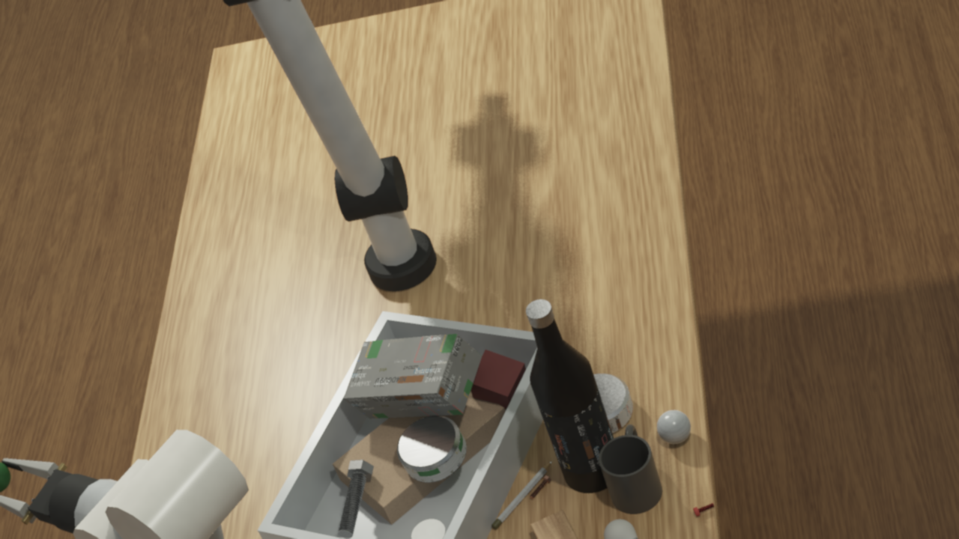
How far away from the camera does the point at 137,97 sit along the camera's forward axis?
445.0cm

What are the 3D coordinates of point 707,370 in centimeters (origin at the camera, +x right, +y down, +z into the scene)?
(43.0, 19.1, 332.3)

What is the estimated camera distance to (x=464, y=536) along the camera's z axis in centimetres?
215.2

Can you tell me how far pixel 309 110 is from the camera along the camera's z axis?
2304 millimetres

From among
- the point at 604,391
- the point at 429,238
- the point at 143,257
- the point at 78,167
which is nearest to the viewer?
the point at 604,391

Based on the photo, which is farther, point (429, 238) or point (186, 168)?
point (186, 168)

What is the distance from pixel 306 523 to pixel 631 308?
1.751 feet

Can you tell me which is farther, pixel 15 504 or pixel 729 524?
pixel 729 524

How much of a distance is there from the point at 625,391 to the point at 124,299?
1900 mm

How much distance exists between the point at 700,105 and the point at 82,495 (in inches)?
81.76

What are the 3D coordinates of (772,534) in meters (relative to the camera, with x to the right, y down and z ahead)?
(0.503, 0.454, 3.025)

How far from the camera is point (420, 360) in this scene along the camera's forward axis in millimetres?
2262

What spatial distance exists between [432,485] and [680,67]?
1.923 m

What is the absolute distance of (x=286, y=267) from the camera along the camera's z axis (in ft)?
8.774

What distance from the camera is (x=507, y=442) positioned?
2.235m

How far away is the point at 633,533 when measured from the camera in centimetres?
212.4

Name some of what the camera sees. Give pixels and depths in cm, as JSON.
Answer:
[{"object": "bottle", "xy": [568, 402], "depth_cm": 209.9}, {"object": "box", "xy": [413, 376], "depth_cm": 225.3}]

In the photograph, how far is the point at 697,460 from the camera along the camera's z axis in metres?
2.213
